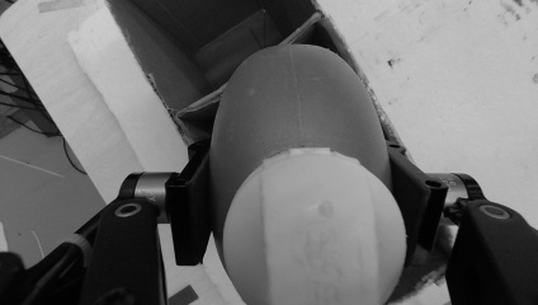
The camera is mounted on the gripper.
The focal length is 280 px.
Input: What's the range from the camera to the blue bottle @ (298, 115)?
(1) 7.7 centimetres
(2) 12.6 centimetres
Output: 1
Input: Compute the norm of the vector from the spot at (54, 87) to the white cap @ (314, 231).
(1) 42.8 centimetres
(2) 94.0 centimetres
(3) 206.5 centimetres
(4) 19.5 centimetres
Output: 1
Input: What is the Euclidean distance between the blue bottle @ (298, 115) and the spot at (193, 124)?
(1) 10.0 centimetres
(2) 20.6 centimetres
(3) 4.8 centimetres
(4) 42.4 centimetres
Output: 1
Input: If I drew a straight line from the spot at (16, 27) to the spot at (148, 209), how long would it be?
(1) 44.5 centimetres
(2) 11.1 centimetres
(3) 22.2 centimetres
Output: 1
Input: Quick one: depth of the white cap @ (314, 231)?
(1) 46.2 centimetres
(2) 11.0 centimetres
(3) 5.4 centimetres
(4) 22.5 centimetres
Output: 3
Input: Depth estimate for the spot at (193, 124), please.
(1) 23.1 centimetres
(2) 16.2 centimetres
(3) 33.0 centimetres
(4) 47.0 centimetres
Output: 2
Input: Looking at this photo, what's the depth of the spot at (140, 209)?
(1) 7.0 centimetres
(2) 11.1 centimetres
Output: 1
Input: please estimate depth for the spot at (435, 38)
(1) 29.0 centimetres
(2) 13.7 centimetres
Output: 1
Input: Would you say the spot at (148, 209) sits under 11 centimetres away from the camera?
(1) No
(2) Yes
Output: 2
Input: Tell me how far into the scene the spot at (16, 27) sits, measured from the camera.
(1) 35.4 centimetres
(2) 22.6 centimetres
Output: 1
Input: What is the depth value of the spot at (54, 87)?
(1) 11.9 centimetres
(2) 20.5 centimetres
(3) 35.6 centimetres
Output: 3
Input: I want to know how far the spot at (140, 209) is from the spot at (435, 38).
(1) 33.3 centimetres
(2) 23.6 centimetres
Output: 1
